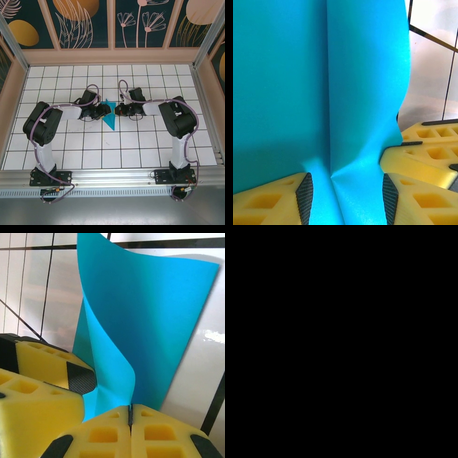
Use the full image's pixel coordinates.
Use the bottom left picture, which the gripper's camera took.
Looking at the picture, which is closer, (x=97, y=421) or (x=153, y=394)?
(x=97, y=421)

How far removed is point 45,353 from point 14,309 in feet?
0.737

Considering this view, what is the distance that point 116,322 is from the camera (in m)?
0.103

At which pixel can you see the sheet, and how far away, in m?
[160,312], 0.090 m

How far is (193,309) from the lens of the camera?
7.9 cm

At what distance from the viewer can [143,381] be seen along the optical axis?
100 mm

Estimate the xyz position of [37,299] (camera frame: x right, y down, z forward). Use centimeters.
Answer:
(-9.2, -5.6, 23.4)

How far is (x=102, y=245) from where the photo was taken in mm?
98

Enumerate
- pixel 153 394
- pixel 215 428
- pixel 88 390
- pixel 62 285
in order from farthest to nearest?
1. pixel 62 285
2. pixel 88 390
3. pixel 153 394
4. pixel 215 428

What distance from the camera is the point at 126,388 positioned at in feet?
0.324

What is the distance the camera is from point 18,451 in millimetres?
78

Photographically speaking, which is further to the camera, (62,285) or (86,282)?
(62,285)

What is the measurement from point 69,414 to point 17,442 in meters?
0.024

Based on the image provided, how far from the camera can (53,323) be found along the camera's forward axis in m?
0.197

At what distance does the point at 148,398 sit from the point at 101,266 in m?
0.074

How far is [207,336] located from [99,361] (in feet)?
0.199

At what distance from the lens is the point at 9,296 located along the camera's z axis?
0.347 metres

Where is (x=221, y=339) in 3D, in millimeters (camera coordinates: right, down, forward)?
(44, -3, 71)
